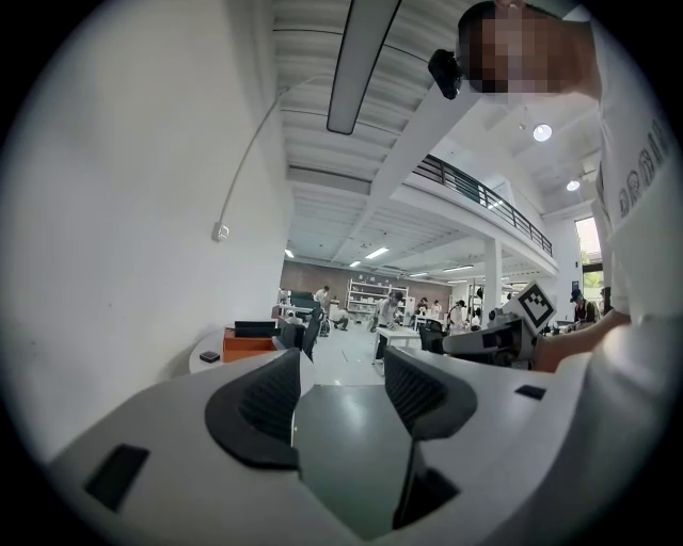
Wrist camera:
- Using depth, how far is the spot at pixel column 370, row 193 from the orange box at column 248, row 344 in metres? Return JSON.
- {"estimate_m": 2.03}
- So is the orange box at column 248, row 344 further from the camera than 1 meter, would you say? Return JSON.
- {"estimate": false}
- Say how far the spot at pixel column 303, row 300 is from the spot at pixel column 222, row 359. Answer in metres. Return JSON.
- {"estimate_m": 3.86}
- From where the camera is, is the spot at pixel column 222, row 359 the more distant one compared to the spot at pixel column 463, row 234? Return JSON.
- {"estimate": false}
- How far off is the spot at pixel column 267, row 207 from whoever took this picture in metres? Return JSON.
- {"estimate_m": 1.43}
- From the camera, how far is the spot at pixel column 303, row 300 in metres? Return JSON.
- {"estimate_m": 4.35}
- What distance is the spot at pixel column 370, row 193 from the camera at in metres? Return JSON.
- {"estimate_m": 1.94}
